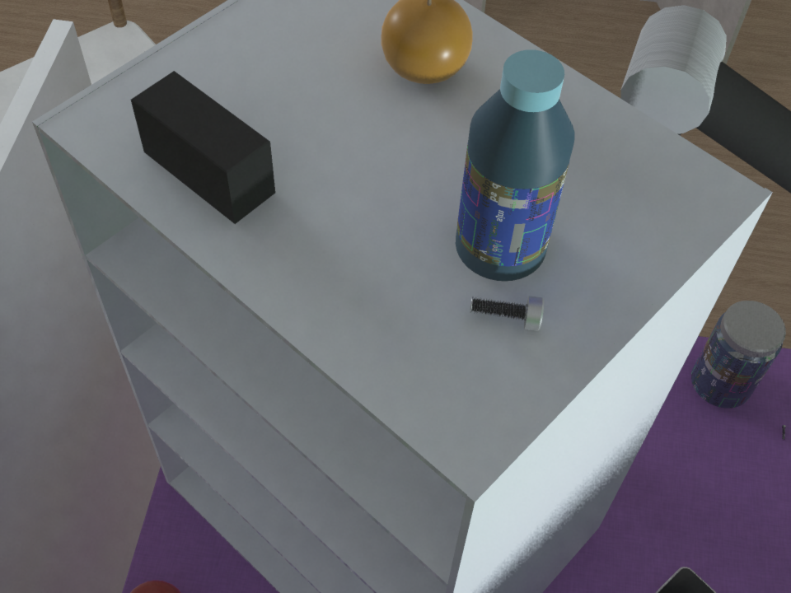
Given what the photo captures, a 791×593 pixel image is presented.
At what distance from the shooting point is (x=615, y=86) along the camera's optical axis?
278.9 centimetres

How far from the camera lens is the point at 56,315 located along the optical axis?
105.4 centimetres

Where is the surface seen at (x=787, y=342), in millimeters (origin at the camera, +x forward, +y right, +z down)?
(2340, 895, 104)

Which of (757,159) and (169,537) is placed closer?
(757,159)

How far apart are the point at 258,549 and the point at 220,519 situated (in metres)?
0.05

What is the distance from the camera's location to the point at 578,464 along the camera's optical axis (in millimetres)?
716

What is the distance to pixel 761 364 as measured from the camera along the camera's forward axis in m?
1.11

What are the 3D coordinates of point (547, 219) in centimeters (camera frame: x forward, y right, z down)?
(56.3, 8.4, -4.2)

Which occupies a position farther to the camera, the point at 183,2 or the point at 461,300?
the point at 183,2

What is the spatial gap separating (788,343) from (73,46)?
1.84m

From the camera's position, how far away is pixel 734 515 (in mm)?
1120

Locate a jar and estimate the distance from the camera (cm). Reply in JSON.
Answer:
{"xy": [738, 353], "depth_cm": 110.5}

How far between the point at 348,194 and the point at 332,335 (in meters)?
0.10

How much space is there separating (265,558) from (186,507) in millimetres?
107

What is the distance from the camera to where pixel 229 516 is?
1.10 metres

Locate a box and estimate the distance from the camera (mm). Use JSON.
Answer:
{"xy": [204, 146], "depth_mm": 588}

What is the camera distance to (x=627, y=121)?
26.57 inches

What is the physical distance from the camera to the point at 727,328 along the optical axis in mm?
1105

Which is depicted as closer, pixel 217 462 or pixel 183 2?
pixel 217 462
